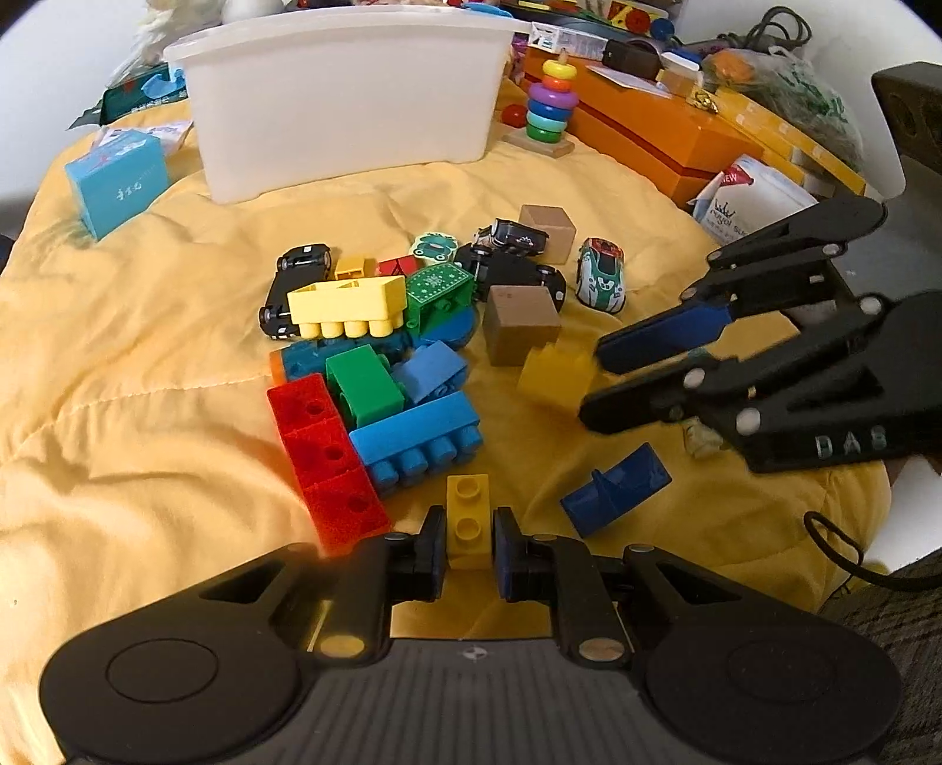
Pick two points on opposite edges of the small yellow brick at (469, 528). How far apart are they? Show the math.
Actual size ~ 3.2 cm
Endpoints: (467, 474), (471, 571)
Size in the image = sqrt((471 - 467)**2 + (571 - 474)**2) = 97 px
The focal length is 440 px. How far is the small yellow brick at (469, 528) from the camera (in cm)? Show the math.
Depth = focal length * actual size / size in the image = 440 * 3.2 / 97 = 14.5 cm
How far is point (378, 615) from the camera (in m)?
0.069
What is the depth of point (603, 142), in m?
0.376
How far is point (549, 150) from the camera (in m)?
0.353
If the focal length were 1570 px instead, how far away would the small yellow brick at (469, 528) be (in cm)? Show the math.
Depth = focal length * actual size / size in the image = 1570 * 3.2 / 97 = 51.8 cm
